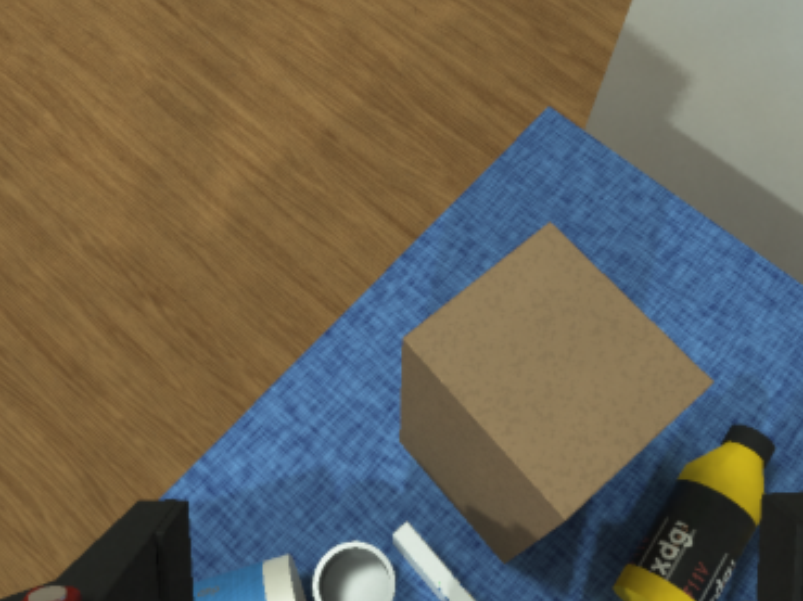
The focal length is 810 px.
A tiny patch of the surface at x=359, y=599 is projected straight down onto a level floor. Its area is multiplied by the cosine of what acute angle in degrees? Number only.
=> 0
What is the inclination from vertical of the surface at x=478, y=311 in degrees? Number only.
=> 90
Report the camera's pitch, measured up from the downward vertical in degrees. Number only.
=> 23
